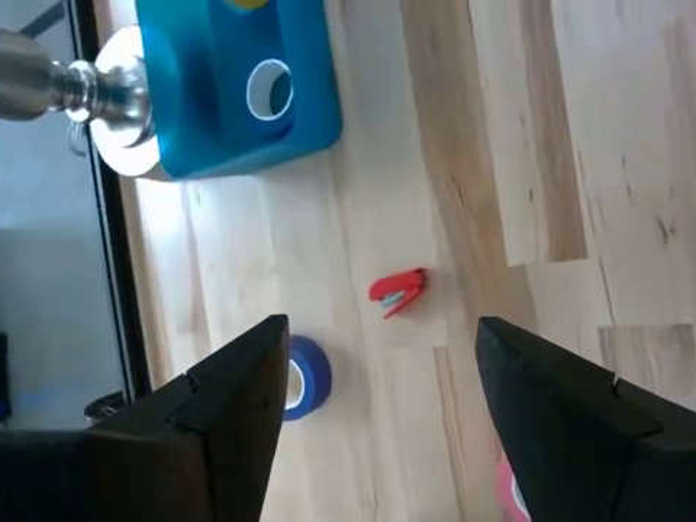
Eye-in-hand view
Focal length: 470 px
> Between the surface at (409, 157) and the surface at (268, 406), which is further from where the shot was taken?
1) the surface at (268, 406)
2) the surface at (409, 157)
2
> how far is it the surface at (81, 493) to the surface at (409, 157)
1) 29.9cm
2) 44.8cm
1
> Could you check which is nearer to the camera, the surface at (87, 47) or the surface at (638, 260)?
1) the surface at (87, 47)
2) the surface at (638, 260)
2
> Check whether the distance from the camera to the surface at (112, 235) is below 70cm.
1) No
2) Yes
2
> From the camera's point of view, how much farther is the surface at (596, 382) than the surface at (81, 493)?
1) 3.6cm
2) 2.0cm
1
> What's the distance between the surface at (596, 382) and the surface at (87, 47)?
1) 28.5cm
2) 55.0cm
3) 14.7cm
2
> Measure the surface at (638, 260) to the surface at (268, 406), straight line.
1) 24.0cm
2) 15.9cm
1
